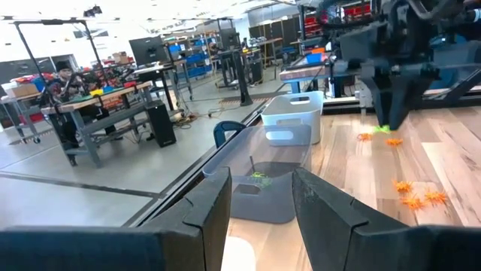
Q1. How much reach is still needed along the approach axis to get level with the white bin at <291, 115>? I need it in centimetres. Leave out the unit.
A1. 42.9

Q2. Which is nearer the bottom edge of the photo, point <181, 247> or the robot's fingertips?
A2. point <181, 247>

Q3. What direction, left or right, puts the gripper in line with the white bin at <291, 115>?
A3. right

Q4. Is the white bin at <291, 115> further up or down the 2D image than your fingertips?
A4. up

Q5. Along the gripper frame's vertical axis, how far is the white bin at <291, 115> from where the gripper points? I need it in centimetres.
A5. 8.3 down

